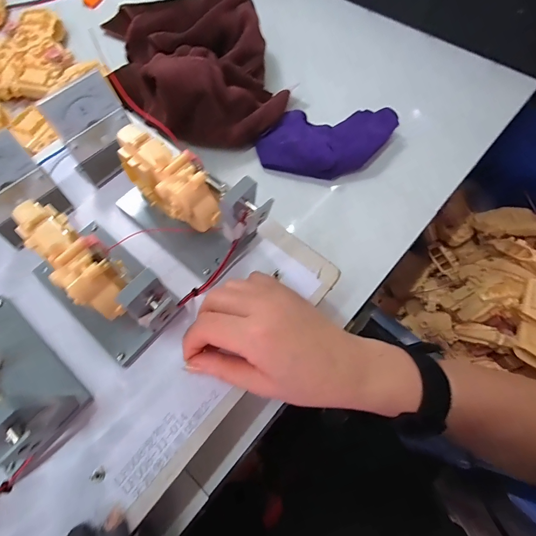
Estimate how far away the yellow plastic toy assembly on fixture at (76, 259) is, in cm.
21.6
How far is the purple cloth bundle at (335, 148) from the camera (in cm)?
41.3
